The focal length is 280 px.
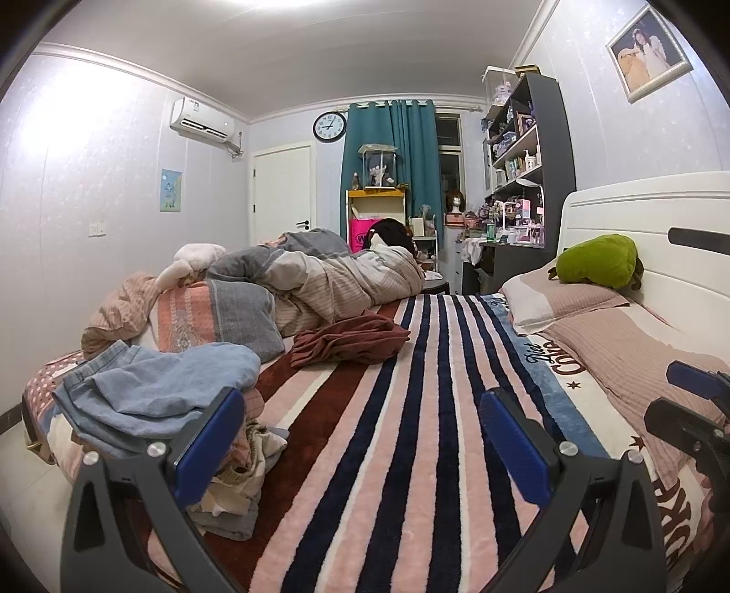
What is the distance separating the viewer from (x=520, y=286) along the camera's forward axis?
1149 mm

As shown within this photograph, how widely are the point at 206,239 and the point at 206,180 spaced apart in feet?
2.23

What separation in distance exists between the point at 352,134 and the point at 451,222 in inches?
61.10

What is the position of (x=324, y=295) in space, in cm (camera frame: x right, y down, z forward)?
(-12.1, -4.0, 88.0)

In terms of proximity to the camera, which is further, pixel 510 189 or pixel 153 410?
pixel 510 189

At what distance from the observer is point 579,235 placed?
1.11 metres

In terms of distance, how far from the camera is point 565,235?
4.165ft

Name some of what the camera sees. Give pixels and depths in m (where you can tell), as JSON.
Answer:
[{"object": "rolled quilt", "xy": [328, 278], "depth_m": 0.906}, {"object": "white headboard", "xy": [647, 219]}, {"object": "dark red garment", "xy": [351, 340], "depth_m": 0.658}, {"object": "striped blanket", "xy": [410, 434], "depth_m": 0.423}, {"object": "green plush toy", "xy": [597, 260], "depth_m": 0.727}]

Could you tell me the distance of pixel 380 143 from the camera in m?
2.78

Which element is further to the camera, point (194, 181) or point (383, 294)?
point (194, 181)

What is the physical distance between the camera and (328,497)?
0.954 ft

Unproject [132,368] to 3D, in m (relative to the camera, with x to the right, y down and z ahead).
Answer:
(-0.324, 0.085, 0.289)

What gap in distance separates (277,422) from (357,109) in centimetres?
345.3

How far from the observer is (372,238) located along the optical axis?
2142 mm

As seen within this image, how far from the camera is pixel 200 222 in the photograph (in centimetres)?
253.5

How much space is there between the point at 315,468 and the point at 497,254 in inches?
60.02

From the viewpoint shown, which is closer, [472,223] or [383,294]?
[383,294]

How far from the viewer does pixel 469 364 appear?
26.40 inches
